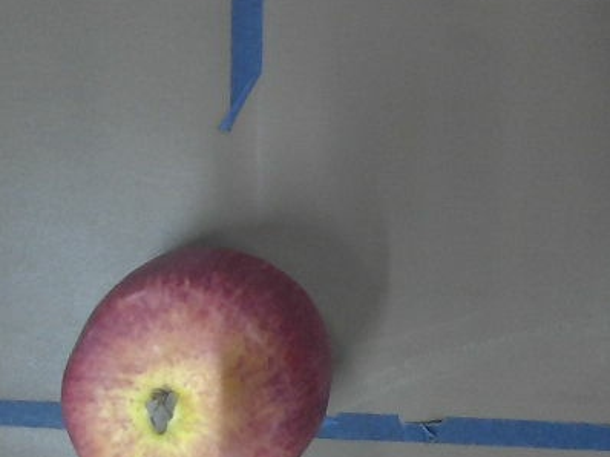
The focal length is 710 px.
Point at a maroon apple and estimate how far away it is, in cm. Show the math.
Location: (195, 391)
Opposite edges: (94, 312), (299, 456)
Apparent span = √((299 - 94)² + (456 - 312)²) = 251 px
Actual span ≈ 6.4 cm
Depth = focal length · actual span / apparent span = 710 · 6.4 / 251 = 18.1 cm
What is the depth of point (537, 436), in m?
0.242
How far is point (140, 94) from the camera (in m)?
0.227
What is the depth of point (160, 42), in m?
0.224
